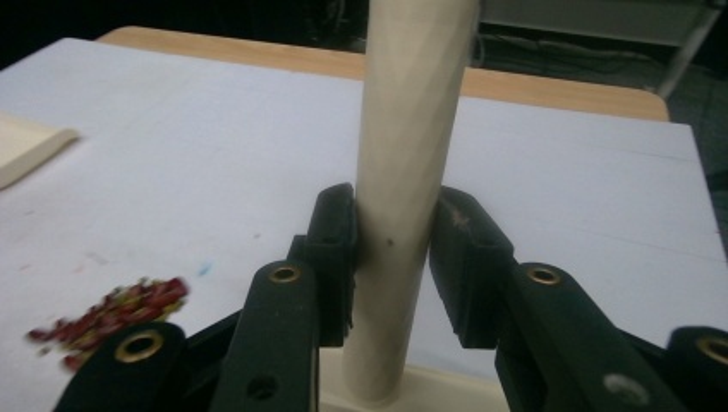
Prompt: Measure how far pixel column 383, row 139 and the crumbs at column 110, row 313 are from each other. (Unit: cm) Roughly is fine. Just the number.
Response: 25

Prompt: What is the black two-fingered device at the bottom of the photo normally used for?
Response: It is used to grasp and hold objects so a robot can move them.

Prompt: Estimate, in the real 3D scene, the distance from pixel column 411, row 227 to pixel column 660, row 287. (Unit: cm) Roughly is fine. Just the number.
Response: 23

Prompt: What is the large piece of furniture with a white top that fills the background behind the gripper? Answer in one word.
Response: Table

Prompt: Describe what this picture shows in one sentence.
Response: A black gripper holds an upright cream-colored cylindrical handle over a white surface, with a small pile of dark red and yellowish bits on the left and part of a pale, flat object at the left edge.

